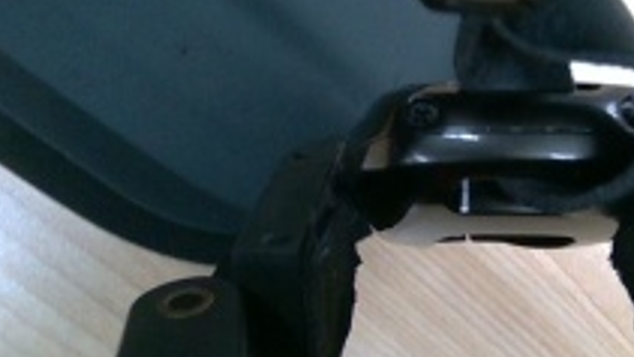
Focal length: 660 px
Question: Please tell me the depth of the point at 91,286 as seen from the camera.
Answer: The range from the camera to the point at 91,286 is 0.228 metres.

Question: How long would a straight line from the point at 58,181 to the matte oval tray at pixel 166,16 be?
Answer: Going straight from the point at 58,181 to the matte oval tray at pixel 166,16 covers 0.063 metres.

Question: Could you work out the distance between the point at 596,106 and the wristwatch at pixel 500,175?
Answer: Measured point to point, the point at 596,106 and the wristwatch at pixel 500,175 are 0.016 metres apart.

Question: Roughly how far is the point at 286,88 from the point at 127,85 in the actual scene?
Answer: Measured in 3D, the distance from the point at 286,88 to the point at 127,85 is 0.050 metres.

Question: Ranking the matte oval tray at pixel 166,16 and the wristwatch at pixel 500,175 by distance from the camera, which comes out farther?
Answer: Of the matte oval tray at pixel 166,16 and the wristwatch at pixel 500,175, the one sitting further away is the matte oval tray.

